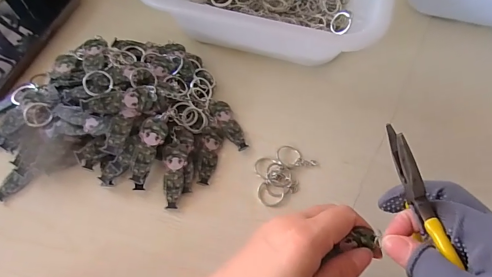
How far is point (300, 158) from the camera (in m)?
0.321
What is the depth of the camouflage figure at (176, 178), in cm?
30.4
